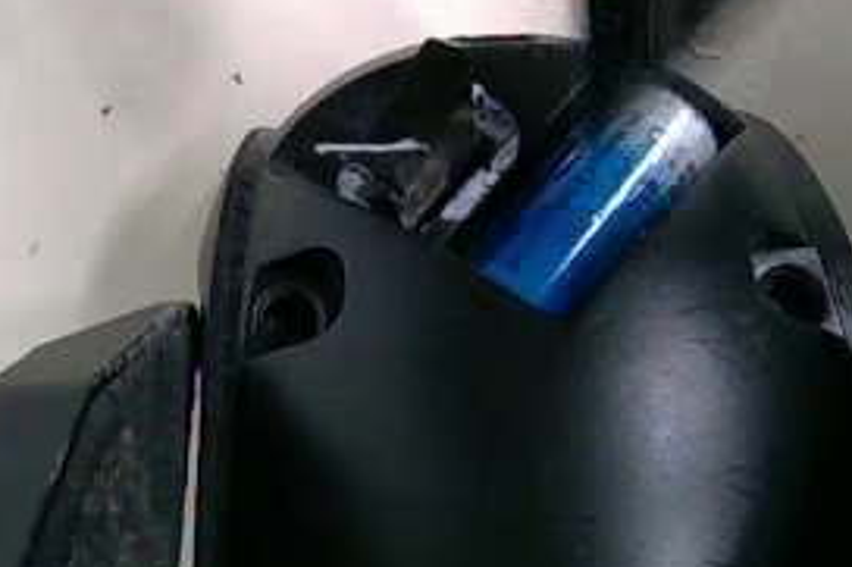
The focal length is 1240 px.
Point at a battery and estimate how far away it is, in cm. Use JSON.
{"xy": [596, 195], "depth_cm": 9.8}
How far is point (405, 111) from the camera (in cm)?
10.2
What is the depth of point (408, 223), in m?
0.097
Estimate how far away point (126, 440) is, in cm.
7.8
